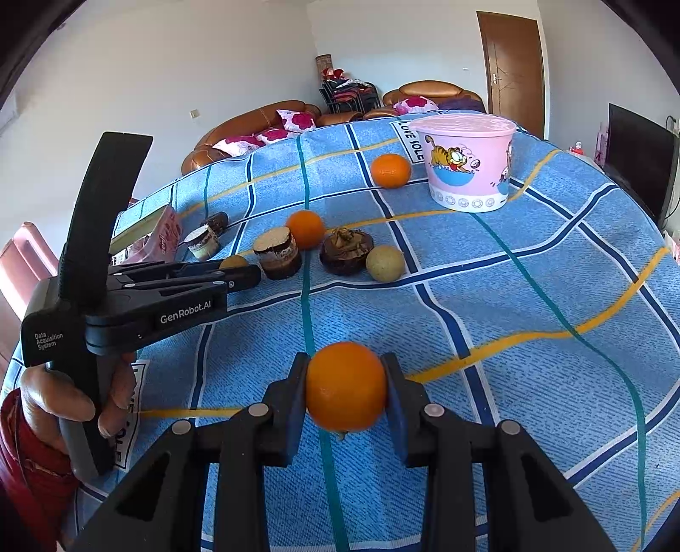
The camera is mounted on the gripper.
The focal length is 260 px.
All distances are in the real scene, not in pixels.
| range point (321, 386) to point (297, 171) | 12.2 inches |
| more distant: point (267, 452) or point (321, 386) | point (321, 386) |
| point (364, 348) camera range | 4.2 inches |
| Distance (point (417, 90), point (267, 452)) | 151.1 inches |
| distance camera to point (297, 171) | 12.8 inches |
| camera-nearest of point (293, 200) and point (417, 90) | point (293, 200) |
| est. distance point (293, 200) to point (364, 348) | 9.8 inches |
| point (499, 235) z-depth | 7.3 inches |
